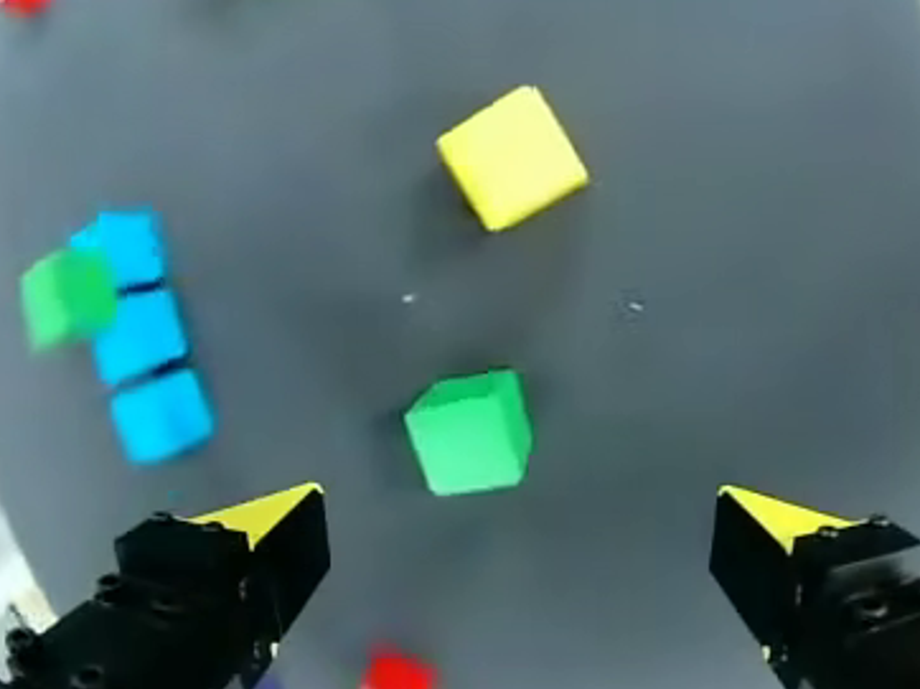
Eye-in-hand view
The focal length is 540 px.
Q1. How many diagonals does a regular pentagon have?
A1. Five

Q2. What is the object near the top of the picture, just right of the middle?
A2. A yellow cube

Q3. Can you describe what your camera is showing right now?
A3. Colored cubes in yellow, green and blue, along with some red objects at the edges, are spread over a dark gray surface, with two black and yellow gripper fingers at the bottom corners.

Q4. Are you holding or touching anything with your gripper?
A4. No, your gripper is open and there is nothing held in it.

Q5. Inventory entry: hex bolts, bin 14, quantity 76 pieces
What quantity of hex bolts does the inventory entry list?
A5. 76 pieces

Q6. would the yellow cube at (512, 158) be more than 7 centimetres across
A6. no

